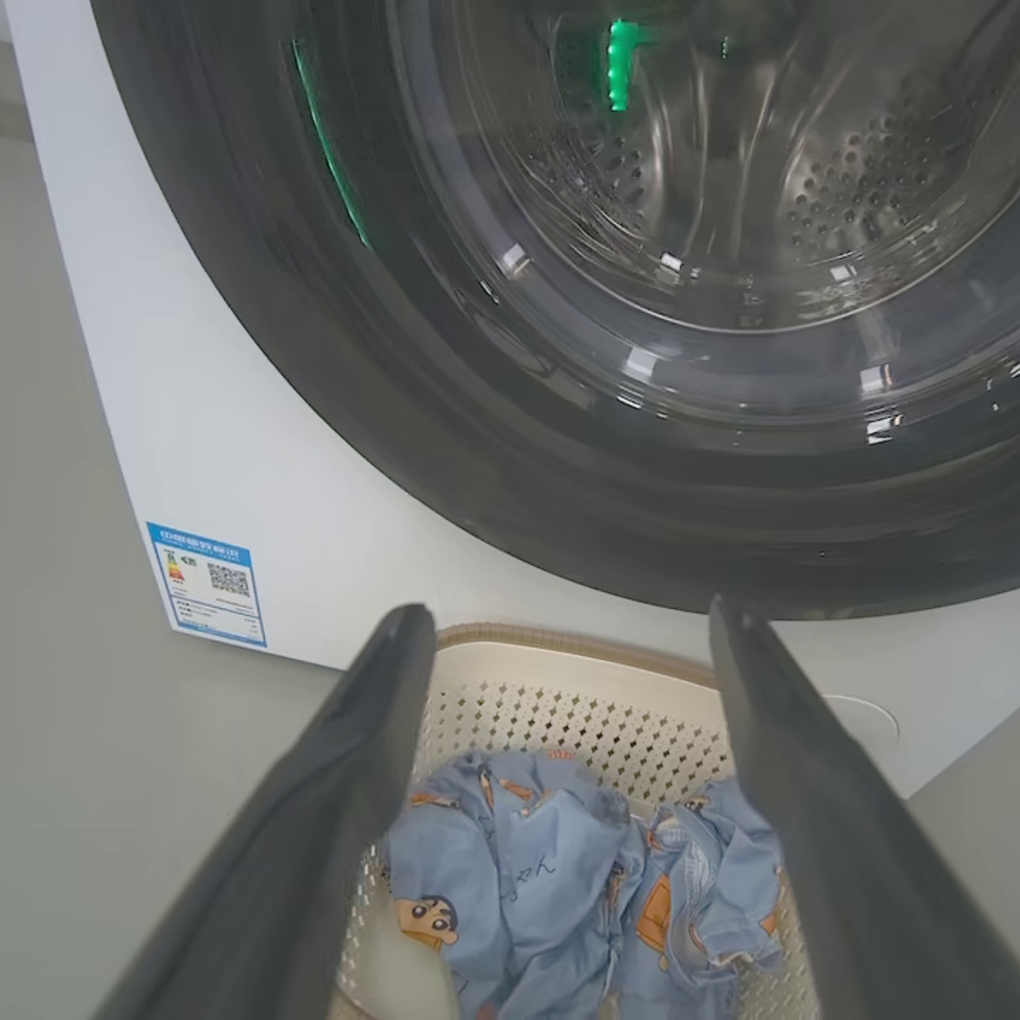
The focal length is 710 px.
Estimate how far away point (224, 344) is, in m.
0.332
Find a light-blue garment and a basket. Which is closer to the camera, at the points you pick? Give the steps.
Light-blue garment: pixel (513, 840), depth ≈ 38.7 cm
Basket: pixel (531, 689), depth ≈ 45.3 cm
Comparison: 38.7 < 45.3
Closer: light-blue garment
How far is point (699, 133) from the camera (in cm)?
28.6
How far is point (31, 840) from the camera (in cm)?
39.8
